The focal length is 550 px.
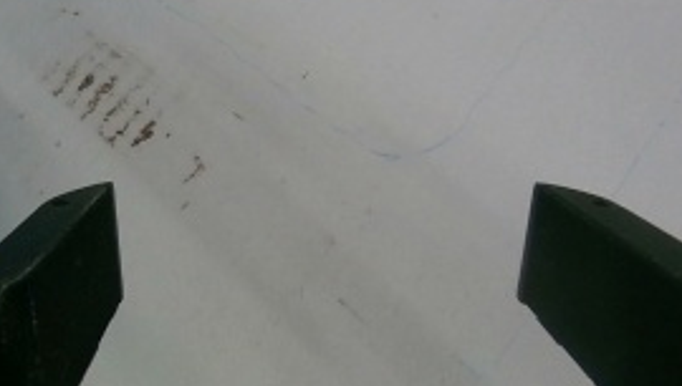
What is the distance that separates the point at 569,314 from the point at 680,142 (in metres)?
0.21

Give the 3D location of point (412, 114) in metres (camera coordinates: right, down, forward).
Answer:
(0.034, -0.038, 0.269)

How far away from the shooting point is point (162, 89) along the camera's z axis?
269mm

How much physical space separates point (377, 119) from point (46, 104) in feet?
0.55

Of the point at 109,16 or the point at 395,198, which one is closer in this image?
the point at 395,198

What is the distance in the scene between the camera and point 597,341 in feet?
0.29

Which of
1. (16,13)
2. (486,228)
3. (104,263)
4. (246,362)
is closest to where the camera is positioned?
(104,263)

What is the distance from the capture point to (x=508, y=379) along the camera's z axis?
9.19 inches

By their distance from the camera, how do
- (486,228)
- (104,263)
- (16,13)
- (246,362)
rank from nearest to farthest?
(104,263) < (246,362) < (486,228) < (16,13)

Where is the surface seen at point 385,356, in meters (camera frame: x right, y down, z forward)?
(0.018, 0.068, 0.234)

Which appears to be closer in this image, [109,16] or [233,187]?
[233,187]

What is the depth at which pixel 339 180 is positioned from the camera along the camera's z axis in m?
0.26

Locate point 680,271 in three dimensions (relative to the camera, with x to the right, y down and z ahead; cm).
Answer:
(4.3, 1.0, 7.6)

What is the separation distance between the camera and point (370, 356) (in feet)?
0.77

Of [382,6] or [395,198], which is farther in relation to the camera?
[382,6]

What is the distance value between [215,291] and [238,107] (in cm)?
9.1

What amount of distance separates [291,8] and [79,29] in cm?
11.5

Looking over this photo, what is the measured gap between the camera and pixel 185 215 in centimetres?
25.0

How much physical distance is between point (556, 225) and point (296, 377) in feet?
0.53

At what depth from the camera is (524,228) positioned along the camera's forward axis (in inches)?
9.98

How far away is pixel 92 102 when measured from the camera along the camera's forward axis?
26.6cm

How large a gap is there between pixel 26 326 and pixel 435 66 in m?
0.24

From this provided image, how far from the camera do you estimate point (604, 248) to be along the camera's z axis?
86 mm
